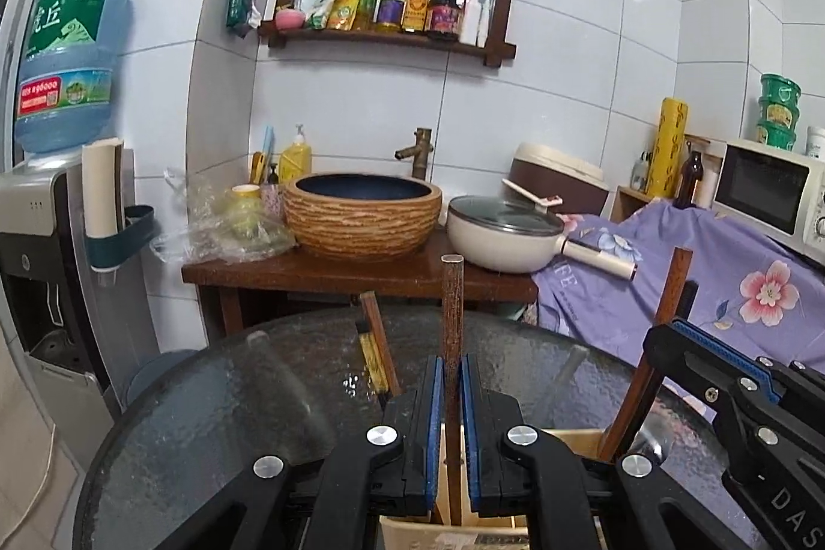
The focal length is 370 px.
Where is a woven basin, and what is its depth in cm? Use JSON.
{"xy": [342, 216], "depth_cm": 70.2}
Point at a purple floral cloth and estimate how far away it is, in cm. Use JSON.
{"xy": [759, 300], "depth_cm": 63.6}
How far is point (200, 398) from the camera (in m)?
0.347
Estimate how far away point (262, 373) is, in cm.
41.9
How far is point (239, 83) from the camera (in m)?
0.801
